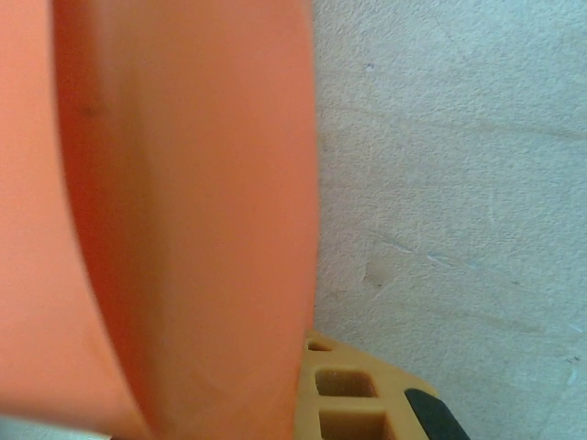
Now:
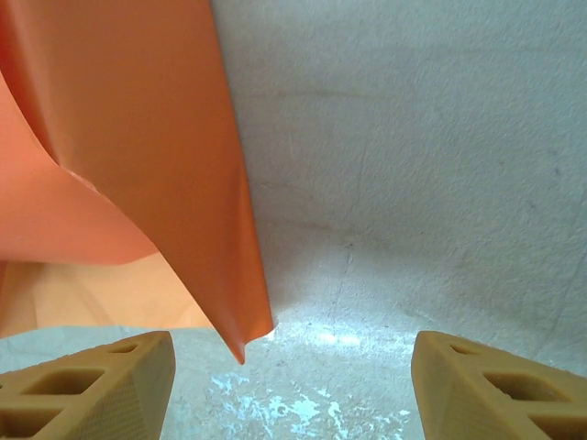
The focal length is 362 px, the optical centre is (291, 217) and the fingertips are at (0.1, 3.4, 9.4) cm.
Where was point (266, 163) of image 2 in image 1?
[442, 226]
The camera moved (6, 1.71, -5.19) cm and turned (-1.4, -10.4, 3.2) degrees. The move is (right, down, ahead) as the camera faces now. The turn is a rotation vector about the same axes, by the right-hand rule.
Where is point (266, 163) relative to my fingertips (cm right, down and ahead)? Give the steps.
Match in image 1: (442, 226)
Lens distortion: small
With the camera's turn undone = (442, 226) rotated by (1.4, 10.4, -3.2) degrees = (526, 206)
Parallax in x = 526 − 266 = 260 px
Pixels from centre = 526 − 291 = 235 px
Depth = (focal length × move right − pixels from centre × move ahead) / parallax = (362 × 6 − 235 × (-5.19)) / 260 = (2172 − (-1219.65)) / 260 = 3391.65 / 260 = 13.0 cm
Right of the camera = (x − centre x) × depth / focal length = (266 − 291) × 13.0 / 362 = -0.9 cm
Down from the camera = (y − centre y) × depth / focal length = (163 − 217) × 13.0 / 362 = -1.9 cm
From the fingertips = (right, down, depth) − fingertips = (-0.9, -1.9, 13.0) − (0.1, 3.4, 9.4) = (-1.0, -5.3, 3.6) cm
Between the fingers? no
